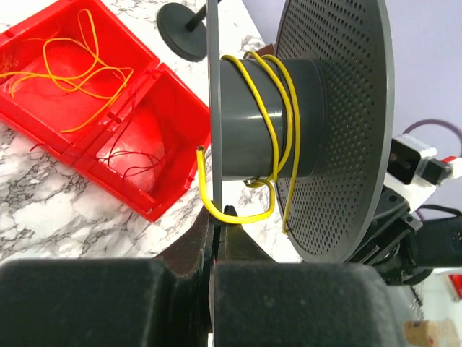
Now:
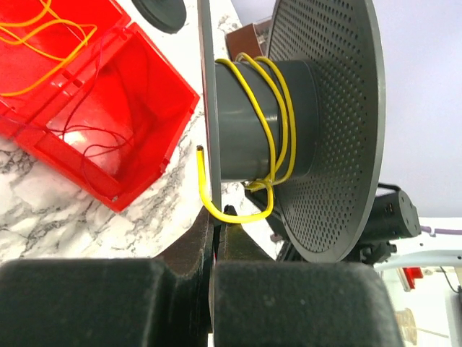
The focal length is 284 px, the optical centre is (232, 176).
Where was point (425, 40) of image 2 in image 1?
[448, 45]
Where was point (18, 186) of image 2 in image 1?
[76, 202]
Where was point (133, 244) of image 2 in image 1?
hidden
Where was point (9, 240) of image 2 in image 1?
[70, 245]
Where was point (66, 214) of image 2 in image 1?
[112, 224]
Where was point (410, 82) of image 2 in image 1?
[434, 88]
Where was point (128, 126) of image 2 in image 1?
[161, 148]
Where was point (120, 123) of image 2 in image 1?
[153, 146]
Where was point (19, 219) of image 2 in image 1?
[77, 228]
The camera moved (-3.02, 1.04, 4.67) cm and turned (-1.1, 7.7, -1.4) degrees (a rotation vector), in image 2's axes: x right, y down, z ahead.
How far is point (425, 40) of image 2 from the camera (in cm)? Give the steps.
In image 1: (448, 45)
Lens distortion: small
Without the rotation = (448, 45) rotated by (1.1, -7.7, 1.4) degrees = (397, 54)
Disparity in x = 397 - 425 = -28 px
Pixels from centre = 397 - 232 = 165 px
Depth = (focal length · move right - pixels from centre · move ahead) / disparity = (284 · (-3.02) - 165 · 4.67) / (-28) = (-857.68 - 770.55) / (-28) = -1628.23 / (-28) = 58.2 cm
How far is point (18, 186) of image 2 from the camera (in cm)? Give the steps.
In image 1: (76, 202)
Lens distortion: small
Without the rotation = (76, 202) rotated by (1.1, -7.7, 1.4) degrees = (22, 194)
Disparity in y = 194 - 186 = 8 px, too small to triangulate
Depth ≈ 26.6 cm
